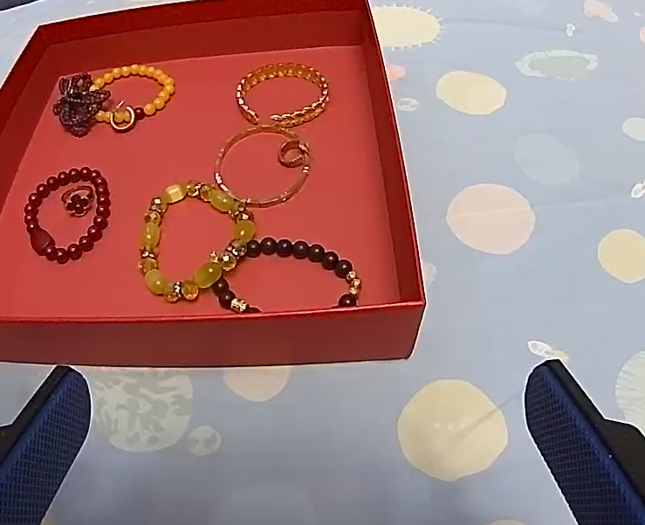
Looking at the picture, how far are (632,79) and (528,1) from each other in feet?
0.396

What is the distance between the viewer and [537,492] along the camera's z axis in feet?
0.652

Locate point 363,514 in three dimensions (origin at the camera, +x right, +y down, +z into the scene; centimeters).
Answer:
(1.7, 10.1, 20.0)

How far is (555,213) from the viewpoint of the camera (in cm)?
27.8

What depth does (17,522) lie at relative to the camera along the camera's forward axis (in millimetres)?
70

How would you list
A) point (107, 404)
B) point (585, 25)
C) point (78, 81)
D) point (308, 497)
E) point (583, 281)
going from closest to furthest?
point (308, 497)
point (107, 404)
point (583, 281)
point (78, 81)
point (585, 25)

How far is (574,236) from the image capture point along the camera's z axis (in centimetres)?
26.9

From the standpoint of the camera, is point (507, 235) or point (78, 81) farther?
point (78, 81)

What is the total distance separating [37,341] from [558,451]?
0.214m

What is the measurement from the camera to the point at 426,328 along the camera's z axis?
0.806 ft

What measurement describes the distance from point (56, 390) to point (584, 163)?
0.305 m

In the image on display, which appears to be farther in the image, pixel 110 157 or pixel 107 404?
pixel 110 157

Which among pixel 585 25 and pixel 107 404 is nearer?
pixel 107 404

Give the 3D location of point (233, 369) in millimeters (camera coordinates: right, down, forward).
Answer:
(-40, 48, 238)

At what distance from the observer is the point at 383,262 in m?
0.265

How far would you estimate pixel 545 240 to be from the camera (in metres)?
0.268

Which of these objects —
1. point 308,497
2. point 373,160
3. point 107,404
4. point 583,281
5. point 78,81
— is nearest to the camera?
point 308,497

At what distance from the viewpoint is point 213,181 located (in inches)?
11.81

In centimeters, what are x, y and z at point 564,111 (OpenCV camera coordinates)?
(16.1, -9.8, 32.4)

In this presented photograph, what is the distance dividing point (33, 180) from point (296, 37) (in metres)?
0.205

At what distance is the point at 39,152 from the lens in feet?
1.054

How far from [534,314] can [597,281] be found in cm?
4.2

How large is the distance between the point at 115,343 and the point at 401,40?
29.1 cm
